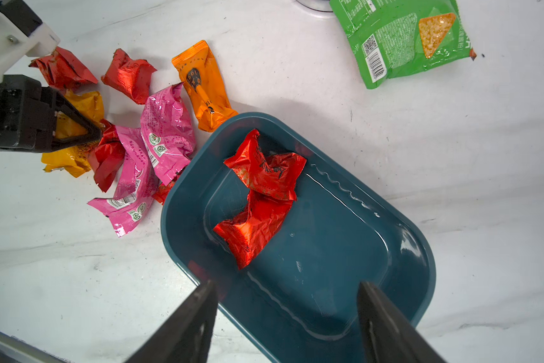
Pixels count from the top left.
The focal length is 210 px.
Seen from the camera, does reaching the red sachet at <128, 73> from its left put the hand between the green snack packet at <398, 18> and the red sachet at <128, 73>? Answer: No
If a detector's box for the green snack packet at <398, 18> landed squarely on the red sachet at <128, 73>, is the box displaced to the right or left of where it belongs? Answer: Left
